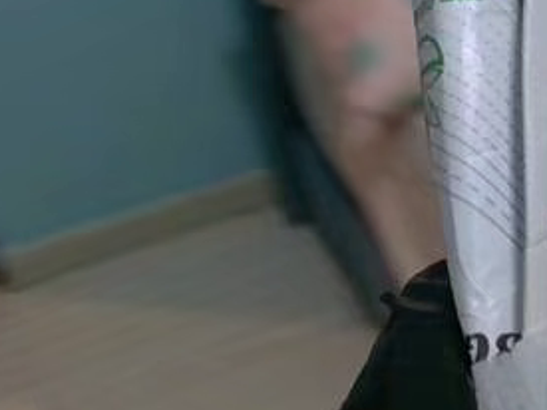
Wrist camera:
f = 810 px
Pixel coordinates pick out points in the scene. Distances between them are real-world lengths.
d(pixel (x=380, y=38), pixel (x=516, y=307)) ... 25 inches
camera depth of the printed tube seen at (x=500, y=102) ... 3 inches
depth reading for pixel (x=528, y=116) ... 3 inches
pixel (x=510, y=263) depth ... 3 inches
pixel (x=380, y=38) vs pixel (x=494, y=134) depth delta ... 24 inches
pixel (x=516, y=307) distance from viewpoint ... 3 inches
